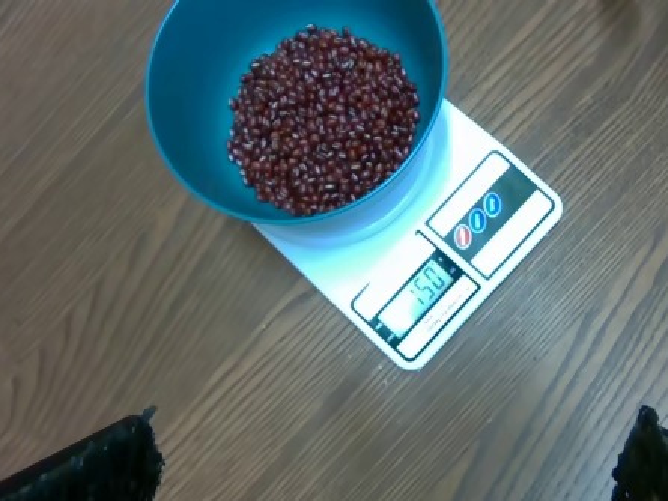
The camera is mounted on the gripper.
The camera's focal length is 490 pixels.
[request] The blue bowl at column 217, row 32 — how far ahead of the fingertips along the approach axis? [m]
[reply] Measured along the approach axis, the fingertips are short of the blue bowl at column 217, row 32 by 0.26 m.
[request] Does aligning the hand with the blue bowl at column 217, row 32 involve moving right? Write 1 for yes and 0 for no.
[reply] 0
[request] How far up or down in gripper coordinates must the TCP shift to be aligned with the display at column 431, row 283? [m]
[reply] For the arm to point straight at the display at column 431, row 283, its up/down shift in the tool frame is 0.08 m down.
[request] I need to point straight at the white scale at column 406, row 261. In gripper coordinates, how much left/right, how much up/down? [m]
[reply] The in-plane displacement from the gripper axis to the white scale at column 406, row 261 amounts to 0.01 m right and 0.06 m down.
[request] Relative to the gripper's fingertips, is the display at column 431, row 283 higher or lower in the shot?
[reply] The display at column 431, row 283 is higher in the shot.
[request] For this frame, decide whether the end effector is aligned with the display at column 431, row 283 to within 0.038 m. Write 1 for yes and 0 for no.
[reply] 0
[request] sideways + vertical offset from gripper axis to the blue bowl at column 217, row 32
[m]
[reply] The alignment correction needed for the blue bowl at column 217, row 32 in the gripper's frame is 0.11 m left and 0.07 m up.
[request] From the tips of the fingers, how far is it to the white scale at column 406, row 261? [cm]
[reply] The straight-line distance between the gripper tips and the white scale at column 406, row 261 is 23 cm.
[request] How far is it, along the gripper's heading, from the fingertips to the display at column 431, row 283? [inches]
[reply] To be level with the display at column 431, row 283, the gripper must still advance 8 in.
